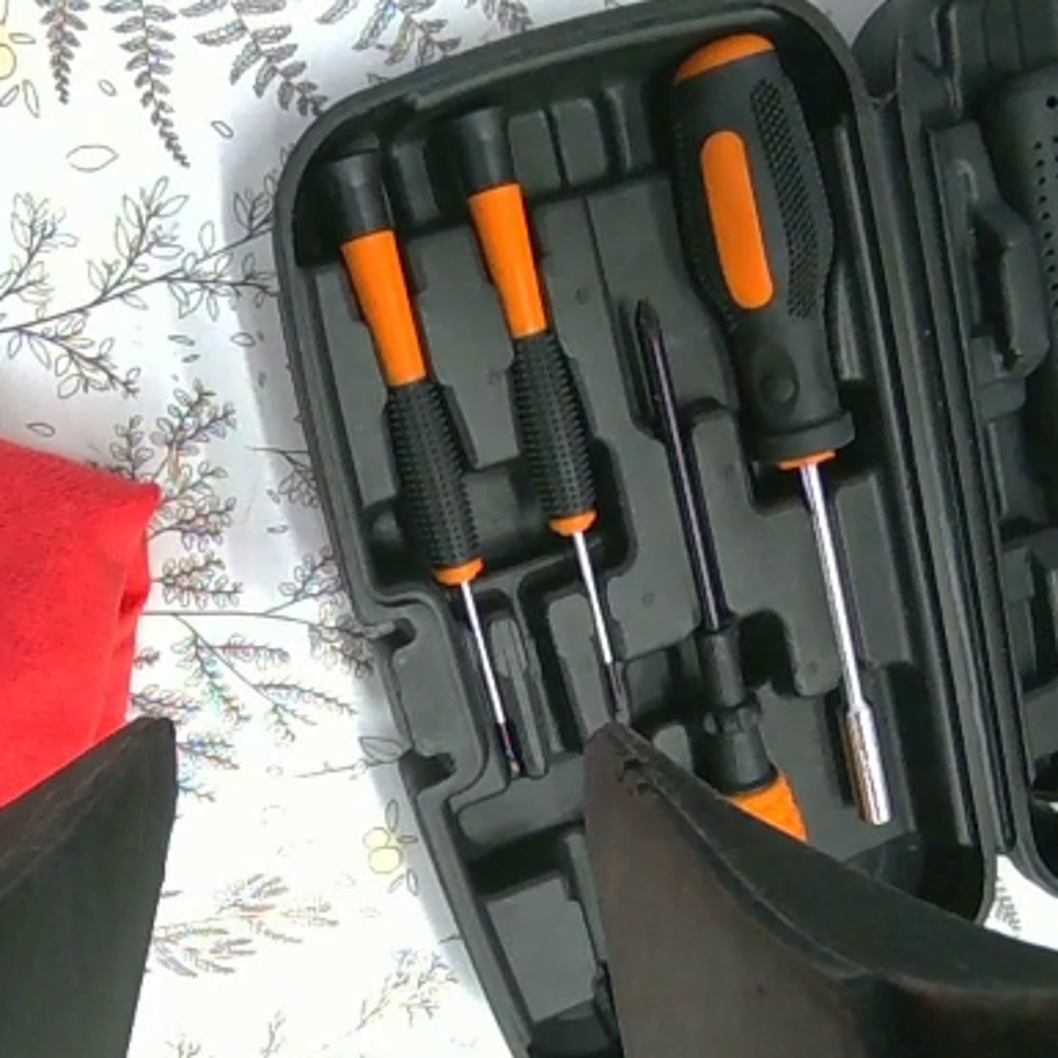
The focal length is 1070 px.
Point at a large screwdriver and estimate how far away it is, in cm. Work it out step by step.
Location: (424, 435)
Endpoints: (354, 154), (500, 752)
Apparent size = √((500 - 354)² + (752 - 154)²) = 616 px
Actual size ≈ 13.6 cm
Depth = focal length × actual size / apparent size = 1070 × 13.6 / 616 = 23.6 cm
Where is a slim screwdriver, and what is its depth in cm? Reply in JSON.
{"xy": [545, 399], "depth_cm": 23.9}
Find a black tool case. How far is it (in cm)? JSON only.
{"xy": [985, 619], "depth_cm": 27.3}
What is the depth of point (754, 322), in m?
0.25
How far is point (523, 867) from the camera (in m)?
0.27
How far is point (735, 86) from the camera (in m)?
0.23
